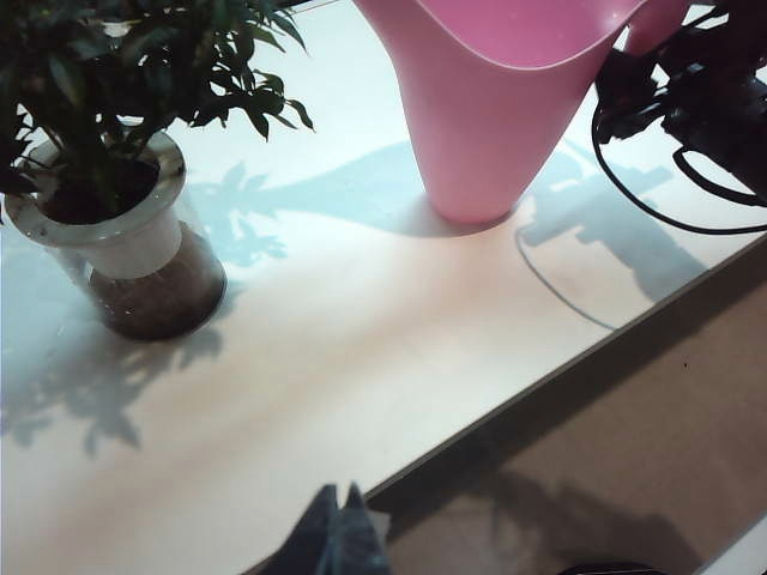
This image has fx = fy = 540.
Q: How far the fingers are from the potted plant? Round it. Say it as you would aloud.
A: twenty-nine centimetres
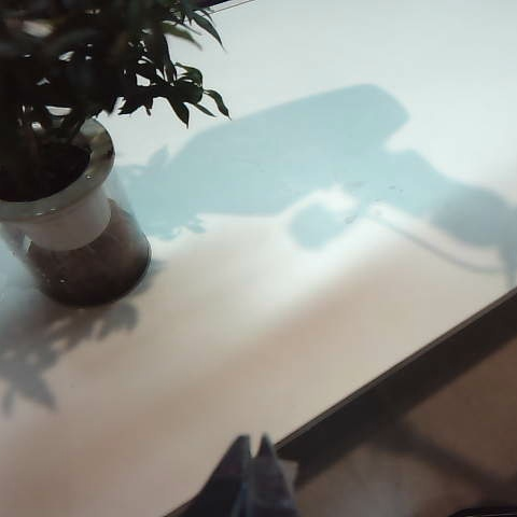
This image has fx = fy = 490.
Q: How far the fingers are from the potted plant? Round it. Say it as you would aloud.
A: twenty-nine centimetres
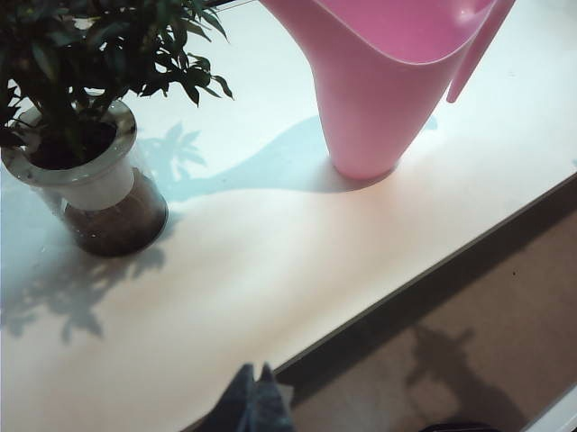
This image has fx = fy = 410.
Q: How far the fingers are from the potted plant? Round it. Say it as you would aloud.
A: twenty-nine centimetres
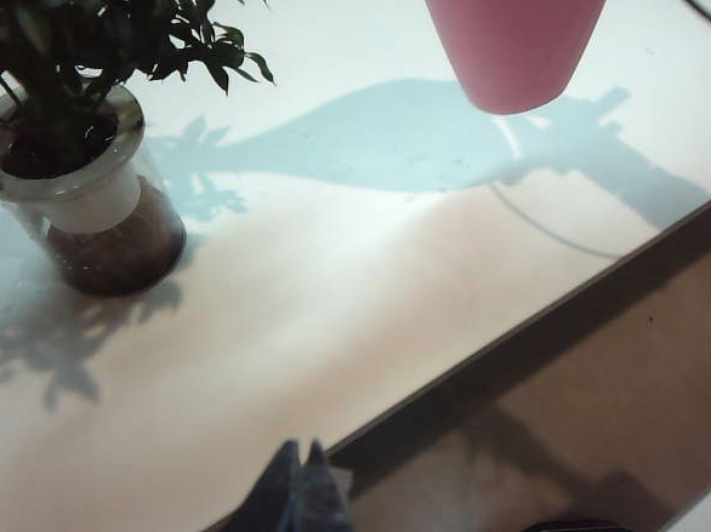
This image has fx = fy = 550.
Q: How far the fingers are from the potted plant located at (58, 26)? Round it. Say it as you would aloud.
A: twenty-nine centimetres
